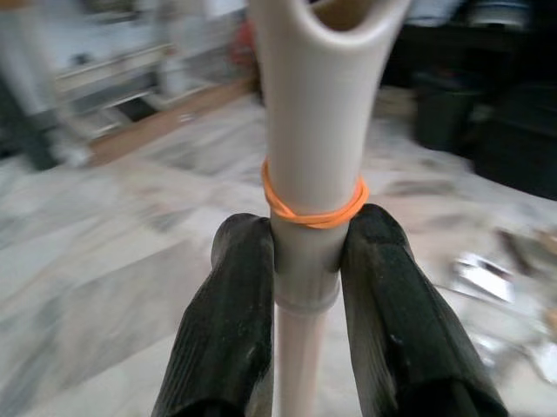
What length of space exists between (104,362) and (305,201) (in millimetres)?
948

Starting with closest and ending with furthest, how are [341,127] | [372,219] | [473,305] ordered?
1. [341,127]
2. [372,219]
3. [473,305]

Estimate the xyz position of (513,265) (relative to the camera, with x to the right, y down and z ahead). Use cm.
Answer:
(65.3, 16.7, 99.9)

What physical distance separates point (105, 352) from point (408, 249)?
96.1cm

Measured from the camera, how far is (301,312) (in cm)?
10.6

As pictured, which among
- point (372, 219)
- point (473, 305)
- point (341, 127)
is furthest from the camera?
point (473, 305)

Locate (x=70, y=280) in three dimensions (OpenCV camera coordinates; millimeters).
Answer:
(-600, 210, 1002)

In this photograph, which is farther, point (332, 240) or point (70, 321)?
point (70, 321)

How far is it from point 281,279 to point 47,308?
3.516 ft

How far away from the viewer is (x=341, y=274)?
0.300 feet

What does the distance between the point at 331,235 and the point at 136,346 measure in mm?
918

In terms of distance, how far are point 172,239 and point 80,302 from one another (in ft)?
1.00

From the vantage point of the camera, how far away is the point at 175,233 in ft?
3.76

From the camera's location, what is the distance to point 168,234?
1139mm

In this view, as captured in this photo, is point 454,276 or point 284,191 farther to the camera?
point 454,276

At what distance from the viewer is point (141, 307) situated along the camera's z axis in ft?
3.05

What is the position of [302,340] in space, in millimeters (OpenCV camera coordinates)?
(7, 45, 118)

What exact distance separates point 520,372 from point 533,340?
94 millimetres

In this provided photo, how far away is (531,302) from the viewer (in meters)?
0.91

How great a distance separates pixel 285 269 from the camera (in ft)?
0.30

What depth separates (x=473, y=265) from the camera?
0.93 metres

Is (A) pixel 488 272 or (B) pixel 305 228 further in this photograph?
(A) pixel 488 272

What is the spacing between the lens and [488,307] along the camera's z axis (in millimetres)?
898
